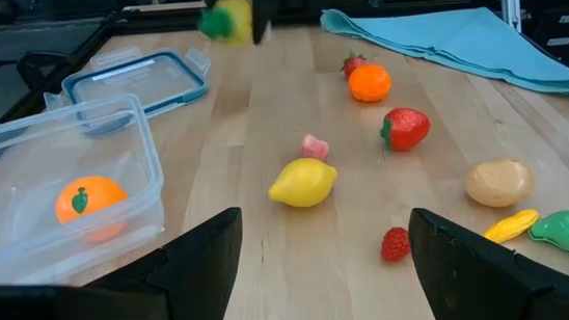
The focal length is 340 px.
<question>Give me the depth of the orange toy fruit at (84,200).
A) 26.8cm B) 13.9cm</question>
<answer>A</answer>
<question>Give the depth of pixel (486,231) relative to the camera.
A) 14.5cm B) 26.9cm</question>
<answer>B</answer>
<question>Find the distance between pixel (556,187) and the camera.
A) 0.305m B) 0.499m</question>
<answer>A</answer>
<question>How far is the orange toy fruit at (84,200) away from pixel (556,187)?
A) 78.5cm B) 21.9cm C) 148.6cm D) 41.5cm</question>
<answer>D</answer>
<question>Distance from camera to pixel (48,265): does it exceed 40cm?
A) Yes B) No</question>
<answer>B</answer>
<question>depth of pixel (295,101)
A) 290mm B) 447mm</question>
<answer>B</answer>
